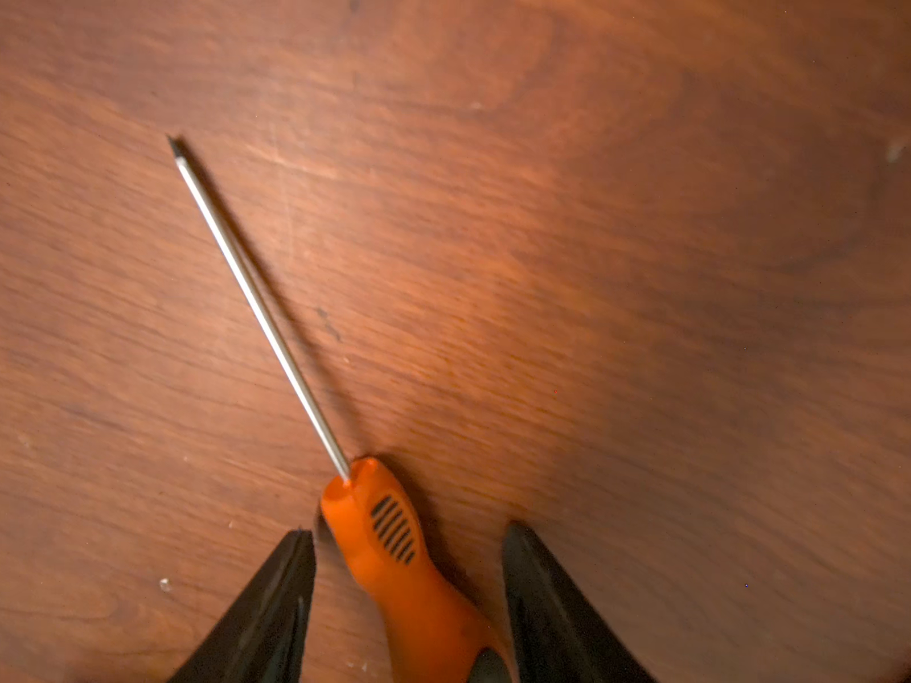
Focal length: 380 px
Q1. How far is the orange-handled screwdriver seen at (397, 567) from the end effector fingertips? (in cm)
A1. The orange-handled screwdriver seen at (397, 567) is 1.6 cm away.

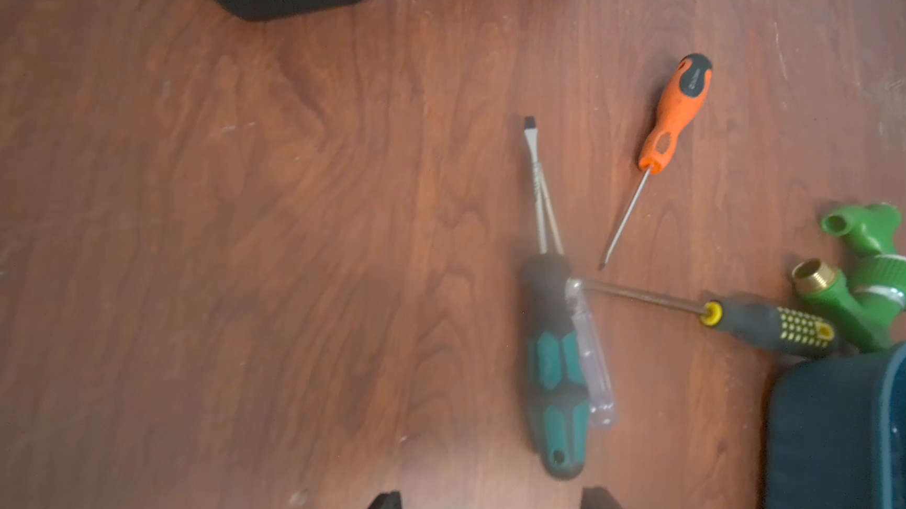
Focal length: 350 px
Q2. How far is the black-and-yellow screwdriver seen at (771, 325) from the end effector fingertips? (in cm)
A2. The black-and-yellow screwdriver seen at (771, 325) is 21.7 cm away.

